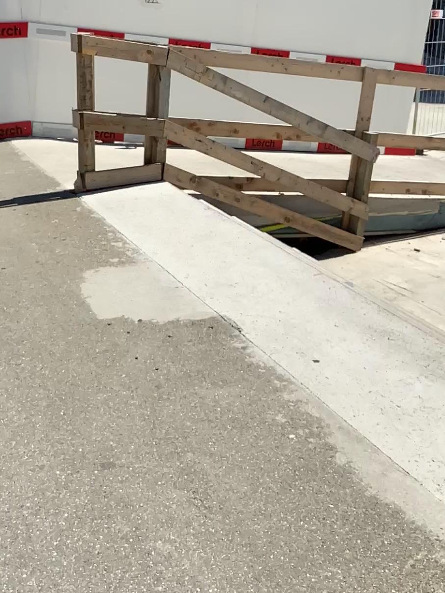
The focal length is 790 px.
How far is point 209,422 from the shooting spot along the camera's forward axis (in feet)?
8.67

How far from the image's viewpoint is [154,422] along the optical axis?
2642mm

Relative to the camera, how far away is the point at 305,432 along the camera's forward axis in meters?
2.58

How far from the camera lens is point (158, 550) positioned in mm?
2050

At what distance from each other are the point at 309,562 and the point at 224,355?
118cm

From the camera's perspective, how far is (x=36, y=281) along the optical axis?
386cm

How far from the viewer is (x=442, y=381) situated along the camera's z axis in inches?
114

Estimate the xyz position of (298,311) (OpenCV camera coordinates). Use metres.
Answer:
(0.33, 0.07, 3.49)

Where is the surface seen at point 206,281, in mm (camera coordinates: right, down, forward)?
(-80, -70, 3820)

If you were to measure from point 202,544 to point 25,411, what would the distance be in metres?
0.92

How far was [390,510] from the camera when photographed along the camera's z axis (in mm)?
2220

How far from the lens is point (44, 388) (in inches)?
112

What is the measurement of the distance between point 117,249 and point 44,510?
7.45 ft

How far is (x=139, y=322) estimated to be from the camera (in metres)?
3.40

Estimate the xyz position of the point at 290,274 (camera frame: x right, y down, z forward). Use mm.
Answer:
(336, -108, 3910)
